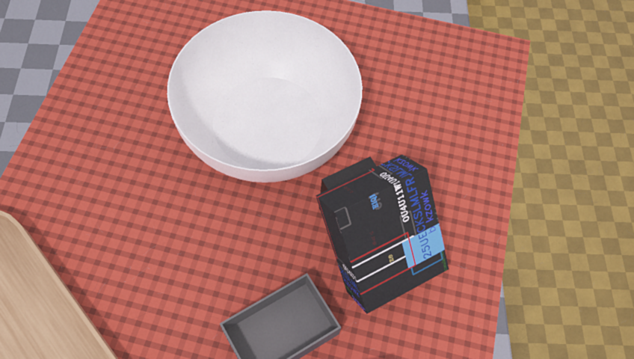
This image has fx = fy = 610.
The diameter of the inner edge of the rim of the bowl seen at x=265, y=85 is 6.4in.
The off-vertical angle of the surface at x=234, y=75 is 52 degrees.
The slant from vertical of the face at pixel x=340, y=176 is 90 degrees.
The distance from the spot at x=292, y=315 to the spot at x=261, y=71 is 9.5in.
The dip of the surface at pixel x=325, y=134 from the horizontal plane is 38 degrees.
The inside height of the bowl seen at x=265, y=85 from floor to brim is 2.3in.
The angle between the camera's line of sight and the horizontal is 63 degrees.
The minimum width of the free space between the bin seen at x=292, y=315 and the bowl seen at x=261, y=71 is 3.1in.
